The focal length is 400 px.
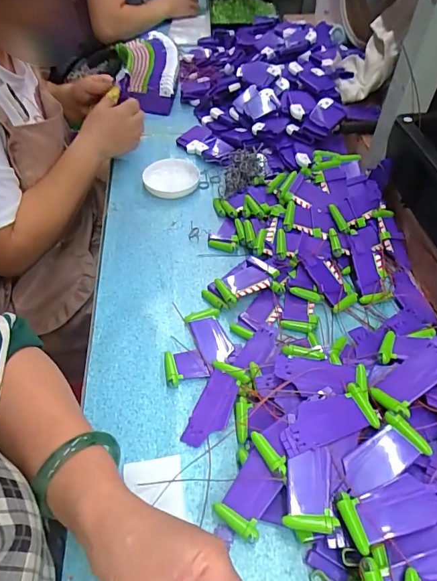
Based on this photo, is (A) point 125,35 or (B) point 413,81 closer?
(B) point 413,81

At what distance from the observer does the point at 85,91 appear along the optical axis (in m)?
0.723

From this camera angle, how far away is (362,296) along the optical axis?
50.1cm

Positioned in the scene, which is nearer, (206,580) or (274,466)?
(206,580)

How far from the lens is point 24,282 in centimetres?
78.8

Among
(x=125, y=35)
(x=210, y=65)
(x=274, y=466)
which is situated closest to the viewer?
(x=274, y=466)

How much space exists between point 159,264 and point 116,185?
20.5 centimetres

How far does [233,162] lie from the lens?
65.1 centimetres

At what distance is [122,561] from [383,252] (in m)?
0.465

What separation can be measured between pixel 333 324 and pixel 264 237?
14.6 centimetres

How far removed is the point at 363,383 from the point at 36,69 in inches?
30.47

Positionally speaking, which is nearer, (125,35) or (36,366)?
(36,366)

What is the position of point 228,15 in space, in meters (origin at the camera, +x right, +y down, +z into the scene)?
(0.028, -0.799, 1.153)

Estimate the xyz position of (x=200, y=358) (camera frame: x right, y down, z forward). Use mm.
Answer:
(-21, 77, 453)

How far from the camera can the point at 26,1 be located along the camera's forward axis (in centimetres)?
65.0

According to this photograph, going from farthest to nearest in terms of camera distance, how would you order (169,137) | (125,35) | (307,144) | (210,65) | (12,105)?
1. (125,35)
2. (210,65)
3. (169,137)
4. (307,144)
5. (12,105)

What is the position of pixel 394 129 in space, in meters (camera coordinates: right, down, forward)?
(0.227, -0.208, 0.518)

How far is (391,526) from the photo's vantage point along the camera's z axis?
31.0cm

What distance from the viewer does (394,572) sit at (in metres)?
0.287

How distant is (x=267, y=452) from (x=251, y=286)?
20.6cm

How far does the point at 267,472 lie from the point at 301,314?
0.645 ft

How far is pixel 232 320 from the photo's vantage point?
0.488 metres

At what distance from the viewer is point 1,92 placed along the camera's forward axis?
1.891ft
